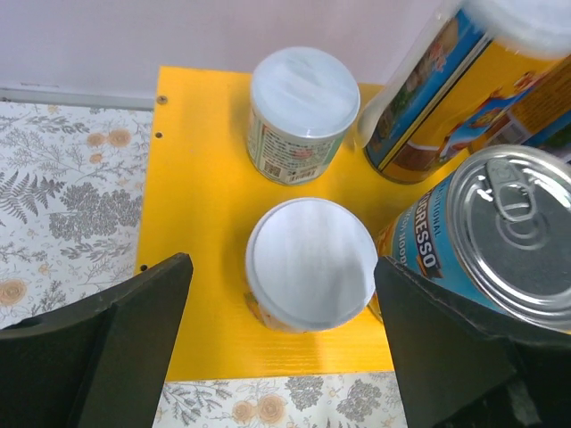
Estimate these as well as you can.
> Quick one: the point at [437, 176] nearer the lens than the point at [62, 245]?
Yep
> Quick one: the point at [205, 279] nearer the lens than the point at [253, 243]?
Nope
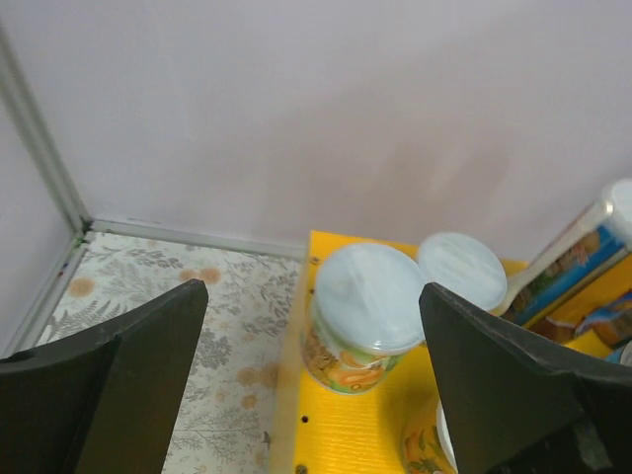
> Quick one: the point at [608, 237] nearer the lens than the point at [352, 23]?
Yep
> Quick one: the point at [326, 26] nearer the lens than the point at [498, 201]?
Yep
